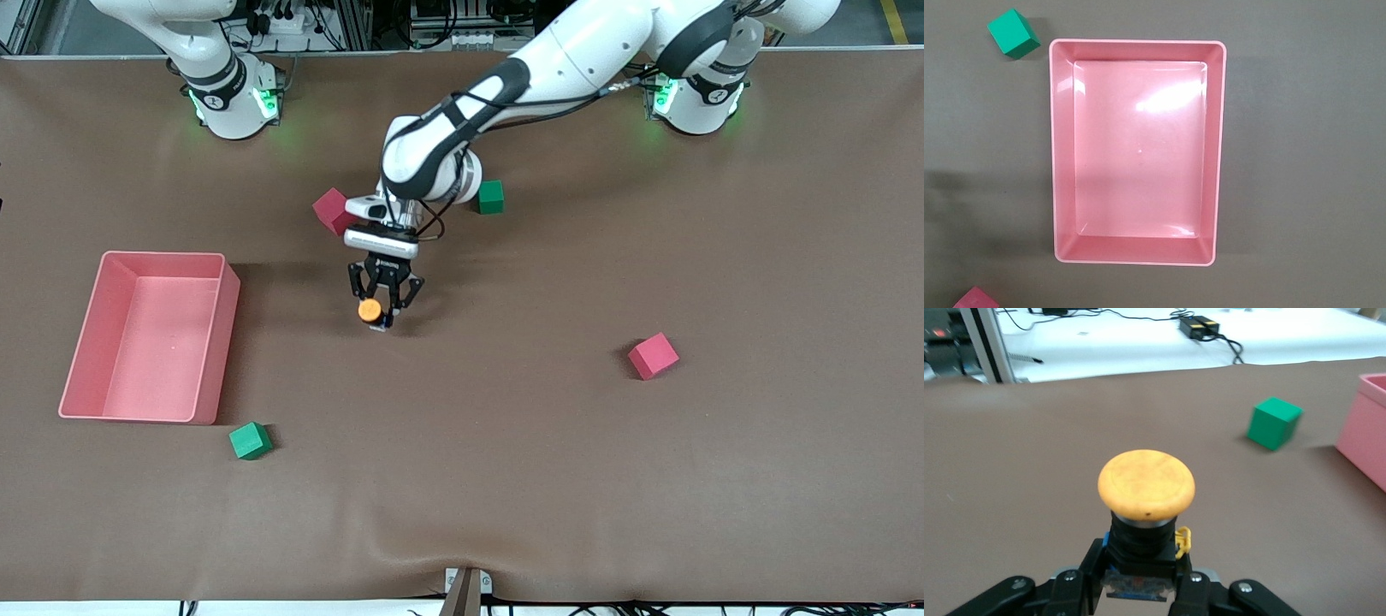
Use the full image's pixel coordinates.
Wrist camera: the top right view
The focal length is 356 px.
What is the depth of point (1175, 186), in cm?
61.0
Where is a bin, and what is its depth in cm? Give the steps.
Location: (1063, 149)
Edge pixels: (1134, 263), (1137, 40)
Apparent size = √((1137 − 1134)² + (263 − 40)²) = 223 px
Physical size ≈ 32.3 cm
Distance = focal length × physical size / apparent size = 356 × 32.3 / 223 = 51.6 cm
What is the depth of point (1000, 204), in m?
0.622
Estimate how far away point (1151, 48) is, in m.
0.503
